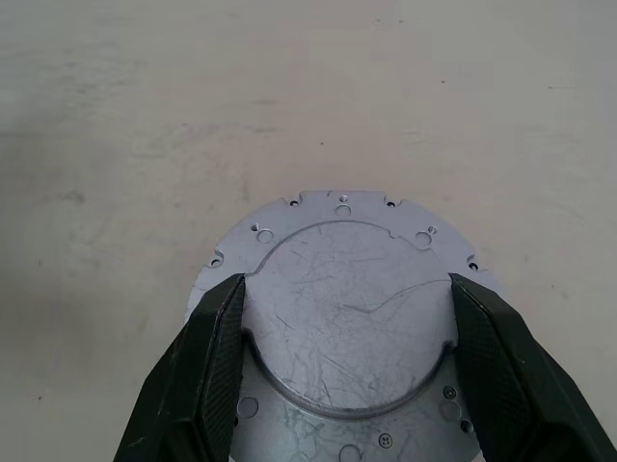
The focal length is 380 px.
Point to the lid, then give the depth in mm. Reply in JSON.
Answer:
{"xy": [347, 318], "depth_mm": 96}

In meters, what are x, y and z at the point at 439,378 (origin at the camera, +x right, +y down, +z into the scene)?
(0.032, 0.036, 0.090)

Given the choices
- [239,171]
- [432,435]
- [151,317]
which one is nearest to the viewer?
[432,435]

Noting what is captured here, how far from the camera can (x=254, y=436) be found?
8.5 cm

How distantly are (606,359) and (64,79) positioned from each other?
0.288m

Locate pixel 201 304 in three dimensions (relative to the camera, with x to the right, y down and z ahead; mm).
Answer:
(-24, 17, 86)

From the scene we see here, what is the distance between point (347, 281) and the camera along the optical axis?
0.102m

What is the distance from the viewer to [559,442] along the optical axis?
6.1cm

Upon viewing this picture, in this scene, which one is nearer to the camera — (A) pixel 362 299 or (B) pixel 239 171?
(A) pixel 362 299

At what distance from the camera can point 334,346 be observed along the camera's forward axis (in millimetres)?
92

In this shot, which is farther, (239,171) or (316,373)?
(239,171)

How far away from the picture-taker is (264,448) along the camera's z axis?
0.083m

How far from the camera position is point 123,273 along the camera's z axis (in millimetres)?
148

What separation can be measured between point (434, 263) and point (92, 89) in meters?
0.206

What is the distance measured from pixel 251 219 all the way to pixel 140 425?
0.068 meters

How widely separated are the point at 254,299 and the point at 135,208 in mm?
93

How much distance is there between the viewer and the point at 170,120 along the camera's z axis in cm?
19.5

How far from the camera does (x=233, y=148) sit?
0.186 m
